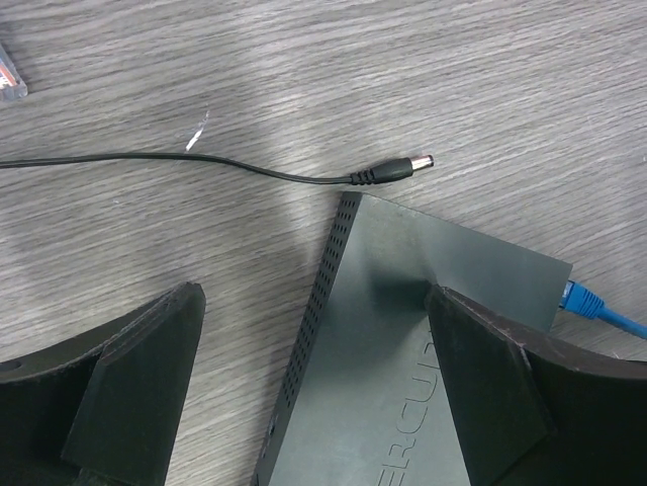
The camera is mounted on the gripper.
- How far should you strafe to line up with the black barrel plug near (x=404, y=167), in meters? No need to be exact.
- Looks like 0.04 m to the right.
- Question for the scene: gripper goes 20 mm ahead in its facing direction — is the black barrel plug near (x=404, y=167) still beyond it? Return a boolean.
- True
